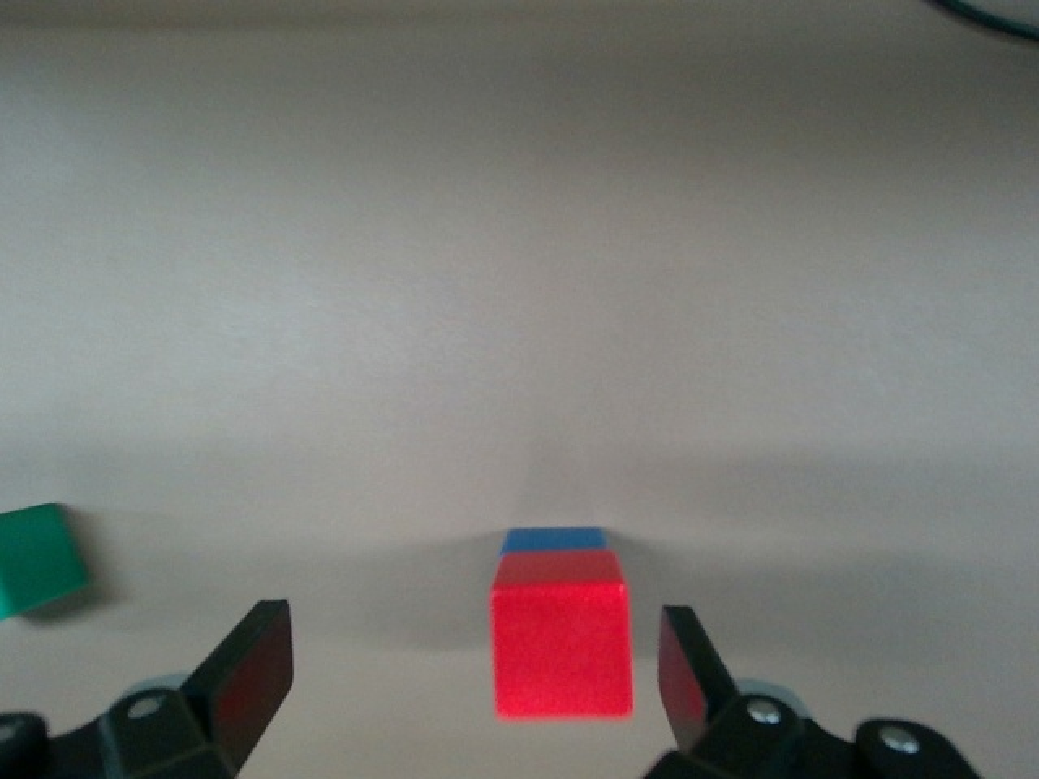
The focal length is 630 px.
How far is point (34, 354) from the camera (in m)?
0.348
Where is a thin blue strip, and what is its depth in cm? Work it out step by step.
Position in the image: (554, 541)
Endpoints: (504, 542), (605, 536)
Span in pixels = sqrt((605 - 504)**2 + (542 - 536)**2) = 101 px
Actual span ~ 4.9 cm
Depth = focal length * actual span / span in pixels = 630 * 4.9 / 101 = 30.6 cm
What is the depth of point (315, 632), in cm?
33.5
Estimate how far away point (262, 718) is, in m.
0.133
